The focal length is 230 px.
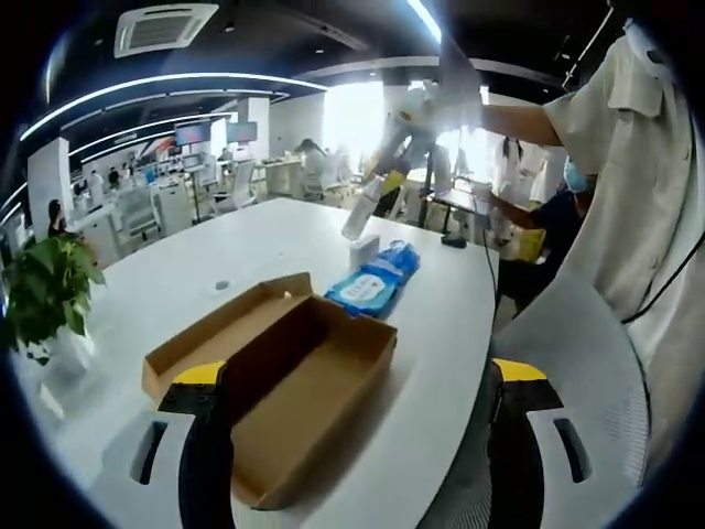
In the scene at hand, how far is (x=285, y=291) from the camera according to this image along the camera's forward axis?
0.42 meters

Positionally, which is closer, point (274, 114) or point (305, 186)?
point (305, 186)

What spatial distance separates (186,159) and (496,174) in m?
4.13

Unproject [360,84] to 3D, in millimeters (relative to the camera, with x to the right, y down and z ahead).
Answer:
(3, -4180, 4303)

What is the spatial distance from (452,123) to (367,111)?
5357mm

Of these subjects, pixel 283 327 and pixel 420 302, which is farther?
pixel 420 302

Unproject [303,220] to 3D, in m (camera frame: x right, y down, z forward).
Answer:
(-0.238, -0.171, 0.938)

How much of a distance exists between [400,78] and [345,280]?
16.722ft

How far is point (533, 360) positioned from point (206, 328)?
1.858ft

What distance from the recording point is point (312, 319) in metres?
0.38

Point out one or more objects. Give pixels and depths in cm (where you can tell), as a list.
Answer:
- small white box (364, 251): 61.0 cm
- white table (264, 237): 78.3 cm
- person (650, 187)
- brown shoe box (314, 386): 31.3 cm
- blue packet (375, 284): 50.3 cm

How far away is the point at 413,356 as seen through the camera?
375mm

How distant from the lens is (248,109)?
4.43m

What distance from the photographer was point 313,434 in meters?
0.24

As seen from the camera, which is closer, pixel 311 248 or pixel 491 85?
pixel 311 248

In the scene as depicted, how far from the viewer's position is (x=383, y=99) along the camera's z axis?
4.31m

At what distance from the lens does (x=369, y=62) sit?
10.135 ft

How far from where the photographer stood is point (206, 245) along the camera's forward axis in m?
0.71
